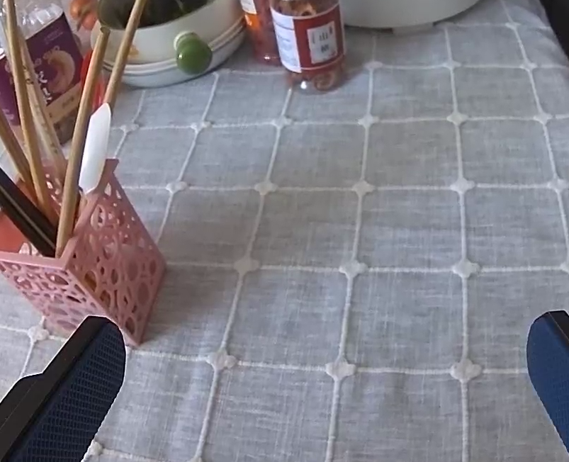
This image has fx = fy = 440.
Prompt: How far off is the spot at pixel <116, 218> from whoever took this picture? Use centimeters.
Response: ~30.7 centimeters

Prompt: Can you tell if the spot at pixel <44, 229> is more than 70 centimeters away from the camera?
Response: Nope

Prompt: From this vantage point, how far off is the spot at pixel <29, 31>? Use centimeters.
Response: ~39.4 centimeters

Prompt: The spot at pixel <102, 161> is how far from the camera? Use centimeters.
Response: ~26.6 centimeters

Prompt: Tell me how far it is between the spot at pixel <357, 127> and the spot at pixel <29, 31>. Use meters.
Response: ~0.299 meters

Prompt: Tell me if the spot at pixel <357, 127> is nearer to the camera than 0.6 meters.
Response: Yep

